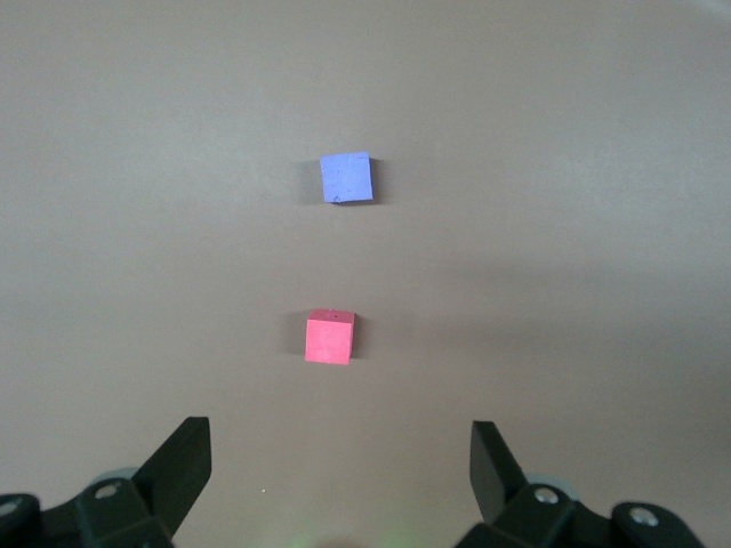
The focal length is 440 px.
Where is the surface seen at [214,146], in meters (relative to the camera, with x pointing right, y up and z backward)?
(-0.215, 0.184, -0.613)

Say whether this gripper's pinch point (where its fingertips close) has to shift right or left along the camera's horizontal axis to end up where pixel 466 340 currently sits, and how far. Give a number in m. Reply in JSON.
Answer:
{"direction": "right", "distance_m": 0.153}

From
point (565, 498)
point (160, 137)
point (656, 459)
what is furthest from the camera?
point (656, 459)

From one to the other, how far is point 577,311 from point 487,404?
0.627 feet

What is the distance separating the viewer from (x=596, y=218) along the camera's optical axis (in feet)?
2.03

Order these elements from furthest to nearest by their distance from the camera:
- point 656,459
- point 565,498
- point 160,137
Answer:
point 656,459 > point 160,137 > point 565,498

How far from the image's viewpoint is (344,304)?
646 millimetres

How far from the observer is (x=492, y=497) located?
12.6cm

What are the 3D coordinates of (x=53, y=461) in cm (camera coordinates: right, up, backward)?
(-50.2, -29.1, -69.8)

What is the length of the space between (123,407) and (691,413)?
2.837ft

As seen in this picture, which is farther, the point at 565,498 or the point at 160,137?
the point at 160,137

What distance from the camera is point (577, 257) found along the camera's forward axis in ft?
2.06

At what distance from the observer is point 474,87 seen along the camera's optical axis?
1.946 ft

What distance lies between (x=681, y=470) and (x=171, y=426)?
78.9 centimetres

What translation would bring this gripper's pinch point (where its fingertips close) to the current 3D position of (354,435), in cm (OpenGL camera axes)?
(-1.2, -17.8, -51.4)

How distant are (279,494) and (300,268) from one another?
0.36 m

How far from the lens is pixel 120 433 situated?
687 millimetres

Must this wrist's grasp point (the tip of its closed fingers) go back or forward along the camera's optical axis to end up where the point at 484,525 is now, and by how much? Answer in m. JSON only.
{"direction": "back", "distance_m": 0.077}

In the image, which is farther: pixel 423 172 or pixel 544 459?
pixel 544 459

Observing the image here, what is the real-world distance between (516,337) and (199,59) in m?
0.59

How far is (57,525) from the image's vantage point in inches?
3.94

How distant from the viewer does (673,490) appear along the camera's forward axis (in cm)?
67.9

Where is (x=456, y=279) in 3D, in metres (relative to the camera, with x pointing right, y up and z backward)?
(0.125, 0.000, -0.636)

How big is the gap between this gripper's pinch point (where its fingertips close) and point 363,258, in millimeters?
479

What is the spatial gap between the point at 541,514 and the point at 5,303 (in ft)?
2.65

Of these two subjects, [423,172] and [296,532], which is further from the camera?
[296,532]

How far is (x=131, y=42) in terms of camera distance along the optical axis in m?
0.59
